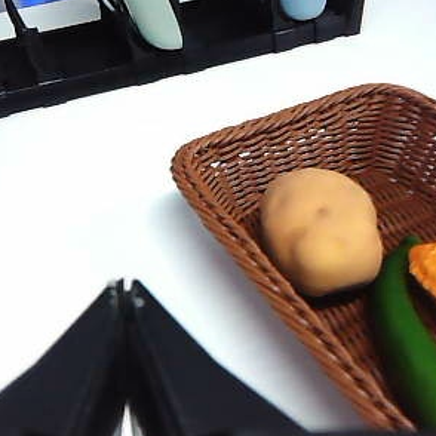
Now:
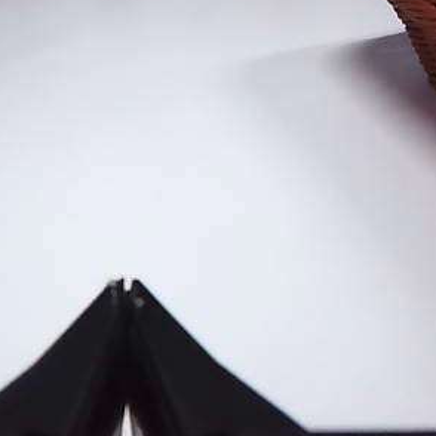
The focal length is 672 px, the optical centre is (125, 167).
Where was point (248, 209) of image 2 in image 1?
hidden
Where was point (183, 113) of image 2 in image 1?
[29, 285]
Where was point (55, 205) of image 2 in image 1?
out of view
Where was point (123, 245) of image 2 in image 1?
out of view
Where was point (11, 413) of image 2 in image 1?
on the gripper
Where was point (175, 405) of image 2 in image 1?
on the gripper
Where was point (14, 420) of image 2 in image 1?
on the gripper
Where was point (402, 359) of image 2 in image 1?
out of view
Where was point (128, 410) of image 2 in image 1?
on the gripper
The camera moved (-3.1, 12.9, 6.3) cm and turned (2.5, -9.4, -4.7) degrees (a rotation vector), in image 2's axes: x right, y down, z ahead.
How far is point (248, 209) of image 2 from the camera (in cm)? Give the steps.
Match in image 1: hidden, so can't triangulate
Depth ≈ 31.7 cm
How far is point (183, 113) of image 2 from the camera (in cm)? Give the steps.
Match in image 1: (29, 285)
Lens distortion: small
With the camera's turn undone = (29, 285) rotated by (-2.5, 9.4, 4.7) degrees = (129, 310)
Shift in y = 310 - 113 = 197 px
Pixels from centre = 310 - 167 = 143 px
Depth = (focal length × move down - pixels from centre × move ahead) / shift = (672 × 12.9 - 143 × 6.3) / 197 = (8668.8 - 900.9) / 197 = 7767.9 / 197 = 39.4 cm
